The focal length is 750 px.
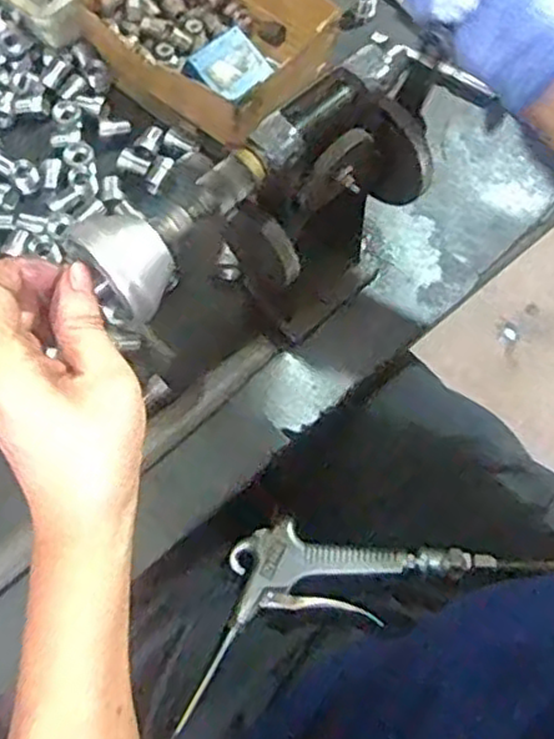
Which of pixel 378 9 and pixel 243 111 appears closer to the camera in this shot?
pixel 243 111

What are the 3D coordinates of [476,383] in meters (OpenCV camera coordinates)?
(0.290, 0.015, 1.157)

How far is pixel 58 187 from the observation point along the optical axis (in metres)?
0.511

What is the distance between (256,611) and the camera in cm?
54.9

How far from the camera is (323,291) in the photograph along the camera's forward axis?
1.675ft

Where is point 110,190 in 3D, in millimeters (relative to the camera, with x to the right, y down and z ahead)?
(-120, -128, 513)

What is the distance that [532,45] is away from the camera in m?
0.382

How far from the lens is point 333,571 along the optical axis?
54.9cm

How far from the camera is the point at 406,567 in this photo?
1.778 feet

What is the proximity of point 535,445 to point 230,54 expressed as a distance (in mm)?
785

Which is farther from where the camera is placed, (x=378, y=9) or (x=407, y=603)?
(x=378, y=9)

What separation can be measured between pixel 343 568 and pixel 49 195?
1.097 feet

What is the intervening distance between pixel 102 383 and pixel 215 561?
305mm

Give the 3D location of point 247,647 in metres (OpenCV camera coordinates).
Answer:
(-0.023, 0.188, 0.539)

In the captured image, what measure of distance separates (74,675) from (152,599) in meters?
0.283

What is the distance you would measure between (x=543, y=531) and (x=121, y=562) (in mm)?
369

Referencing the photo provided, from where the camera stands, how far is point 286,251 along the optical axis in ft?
1.286

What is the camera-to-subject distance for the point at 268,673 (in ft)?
1.743

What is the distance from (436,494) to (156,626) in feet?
0.744

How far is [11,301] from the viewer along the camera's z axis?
28.8cm
